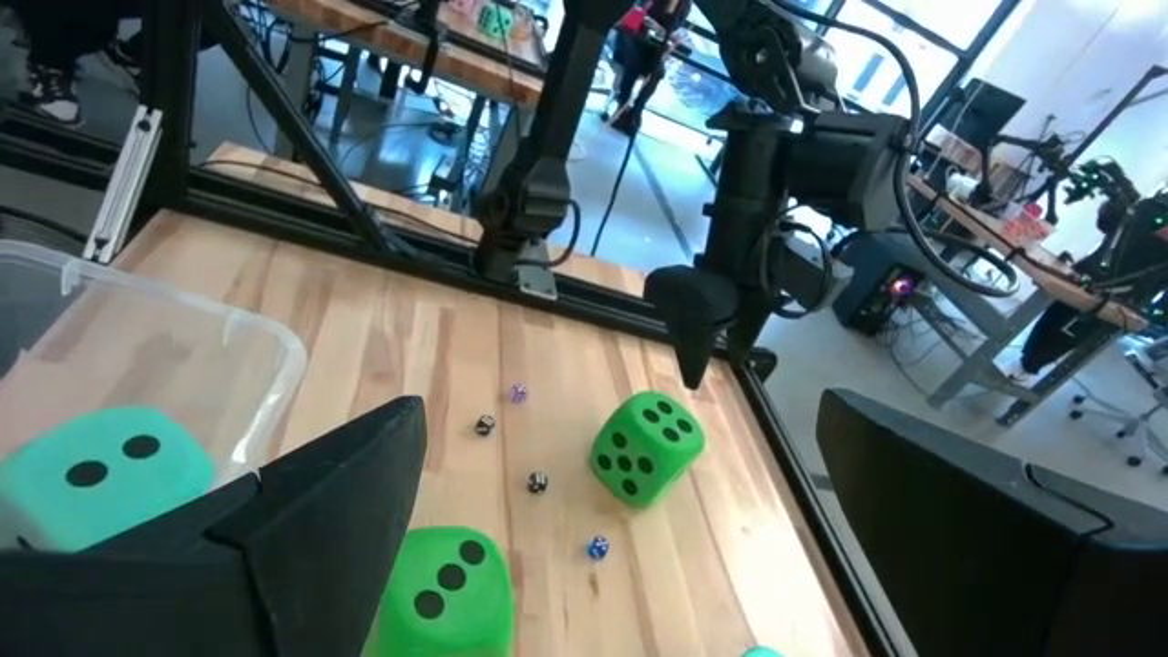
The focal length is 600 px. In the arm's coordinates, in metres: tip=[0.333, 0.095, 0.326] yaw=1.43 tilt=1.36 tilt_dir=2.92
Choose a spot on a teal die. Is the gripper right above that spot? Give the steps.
Teal die: at (115, 468)
Spot straight below the gripper: below the picture
Offset right in the picture ≈ -0.188 m
Offset up in the picture ≈ 0.139 m
Picture right, in the arm's axes = (cos(yaw), sin(yaw)) = (cos(1.43), sin(1.43)) = (0.140, 0.990)
Picture up, in the arm's axes = (-sin(yaw), cos(yaw)) = (-0.990, 0.140)
Move = offset right * picture right + offset up * picture up = -0.188 * (0.140, 0.990) + 0.139 * (-0.990, 0.140) = (-0.164, -0.167) m
Goal = tip + move = (0.333, 0.095) + (-0.164, -0.167) = (0.169, -0.072) m
Length of the move = sqrt((-0.164)^2 + (-0.167)^2) = 0.234 m
Lined up (within 0.02 m)? 0.234 >= 0.02, so no
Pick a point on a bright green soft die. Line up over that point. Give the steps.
Bright green soft die: at (448, 601)
Spot straight below the gripper: below the picture
Offset right in the picture ≈ 0.003 m
Offset up in the picture ≈ 0.116 m
Picture right, in the arm's axes = (cos(yaw), sin(yaw)) = (cos(1.43), sin(1.43)) = (0.140, 0.990)
Picture up, in the arm's axes = (-sin(yaw), cos(yaw)) = (-0.990, 0.140)
Move = offset right * picture right + offset up * picture up = 0.003 * (0.140, 0.990) + 0.116 * (-0.990, 0.140) = (-0.114, 0.019) m
Goal = tip + move = (0.333, 0.095) + (-0.114, 0.019) = (0.219, 0.114) m
Length of the move = sqrt((-0.114)^2 + 0.019^2) = 0.116 m
Lined up before moving (within 0.02 m)? 0.116 >= 0.02, so no
